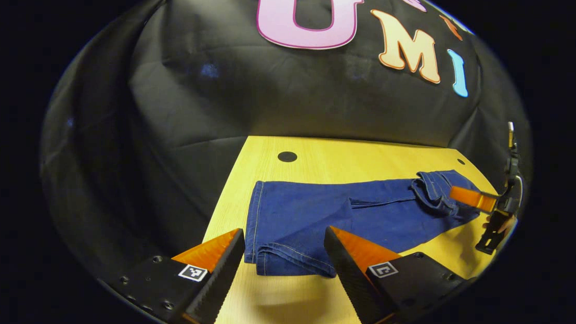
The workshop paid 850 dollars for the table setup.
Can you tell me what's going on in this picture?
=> Robot grippers are positioned around a pair of dark blue jeans on a yellow wooden table, with a black backdrop and colourful letters behind.
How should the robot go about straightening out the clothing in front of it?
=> Pinch the fabric gently by its edges and pull it flat slowly so it doesn't bunch up.
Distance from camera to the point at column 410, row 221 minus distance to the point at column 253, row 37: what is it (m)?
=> -0.080 m
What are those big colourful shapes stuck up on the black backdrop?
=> Decorative letters
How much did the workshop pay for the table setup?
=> 850 dollars
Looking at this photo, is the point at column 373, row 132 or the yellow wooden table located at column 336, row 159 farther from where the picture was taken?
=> The point at column 373, row 132
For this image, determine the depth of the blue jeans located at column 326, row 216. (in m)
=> 0.276 m
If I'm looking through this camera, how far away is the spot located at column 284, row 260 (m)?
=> 0.194 m
